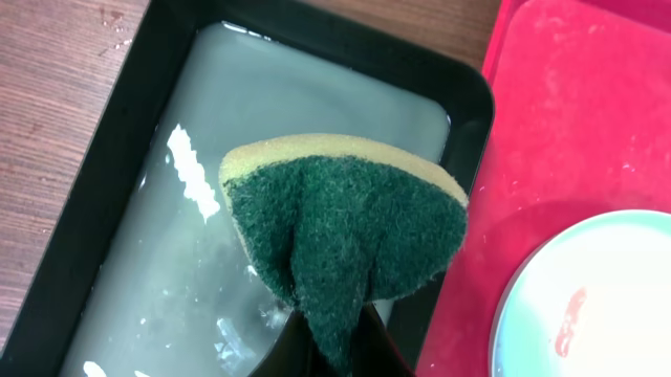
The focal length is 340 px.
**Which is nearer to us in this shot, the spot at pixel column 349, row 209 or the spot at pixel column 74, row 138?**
The spot at pixel column 349, row 209.

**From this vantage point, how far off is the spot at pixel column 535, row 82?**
8.9 in.

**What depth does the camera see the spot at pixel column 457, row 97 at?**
8.0 in.

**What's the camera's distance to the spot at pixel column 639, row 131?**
9.0 in.

